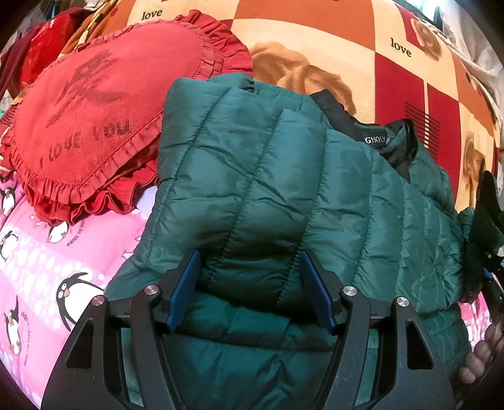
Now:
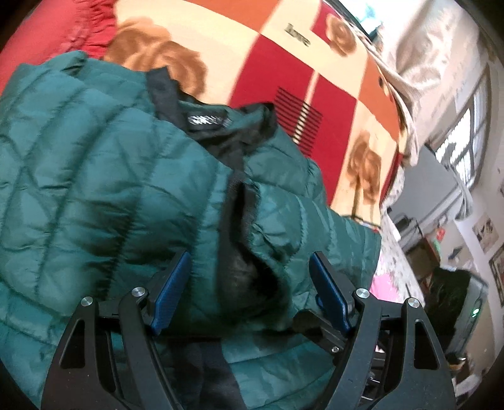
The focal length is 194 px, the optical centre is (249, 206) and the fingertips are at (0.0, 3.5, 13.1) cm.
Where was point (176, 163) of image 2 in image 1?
[382, 177]
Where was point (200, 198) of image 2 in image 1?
[400, 205]
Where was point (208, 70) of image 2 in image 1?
[351, 91]
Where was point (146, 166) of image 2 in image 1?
[368, 179]
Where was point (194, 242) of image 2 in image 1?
[402, 240]
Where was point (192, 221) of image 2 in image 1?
[401, 223]
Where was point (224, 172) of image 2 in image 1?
[404, 183]
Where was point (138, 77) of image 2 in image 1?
[309, 100]
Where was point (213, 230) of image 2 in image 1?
[412, 229]
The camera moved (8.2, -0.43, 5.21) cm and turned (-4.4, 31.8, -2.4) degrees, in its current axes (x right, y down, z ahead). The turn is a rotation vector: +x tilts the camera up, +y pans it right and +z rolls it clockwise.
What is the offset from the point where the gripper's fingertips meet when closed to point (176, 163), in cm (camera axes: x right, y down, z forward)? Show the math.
Same point in image 1: (382, 177)
Lens distortion: too large to triangulate
Depth by eye ≈ 13.2 cm
Right of the camera ≈ -5.4 cm
Down from the camera ≈ -3.1 cm
Offset = (right, down, depth) − fingertips = (-5.4, -3.1, 13.2) − (0.0, 3.5, 13.1) = (-5.4, -6.6, 0.1) cm
Would the fingertips close on that exact spot? no
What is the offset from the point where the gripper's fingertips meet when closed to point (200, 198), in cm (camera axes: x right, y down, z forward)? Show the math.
Same point in image 1: (400, 205)
Lens distortion: too large to triangulate
Depth by eye ≈ 13.9 cm
Right of the camera = (x − centre x) × depth / focal length = (200 − 249) × 13.9 / 194 = -3.5 cm
Down from the camera = (y − centre y) × depth / focal length = (198 − 206) × 13.9 / 194 = -0.6 cm
Offset = (right, down, depth) − fingertips = (-3.5, -0.6, 13.9) − (0.0, 3.5, 13.1) = (-3.5, -4.1, 0.8) cm
Would the fingertips close on that exact spot? no
